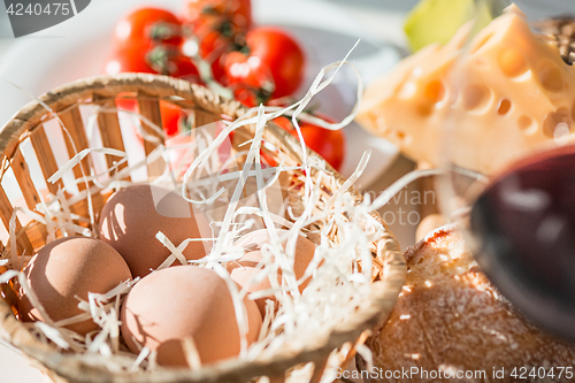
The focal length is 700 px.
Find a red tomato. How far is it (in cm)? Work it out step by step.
Location: (267, 64)
Edges: (225, 76), (303, 54)
Size in pixels = √((303 - 225)² + (76 - 54)²) = 81 px
Physical size ≈ 5.0 cm
Distance = focal length × physical size / size in pixels = 700 × 5.0 / 81 = 43.2 cm
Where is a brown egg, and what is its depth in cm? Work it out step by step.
Location: (185, 315)
Edges: (122, 308), (260, 324)
Size in pixels = √((260 - 122)² + (324 - 308)²) = 139 px
Physical size ≈ 4.9 cm
Distance = focal length × physical size / size in pixels = 700 × 4.9 / 139 = 24.7 cm
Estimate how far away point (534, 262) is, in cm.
22.6
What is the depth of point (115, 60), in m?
0.427
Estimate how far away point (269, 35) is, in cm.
44.1
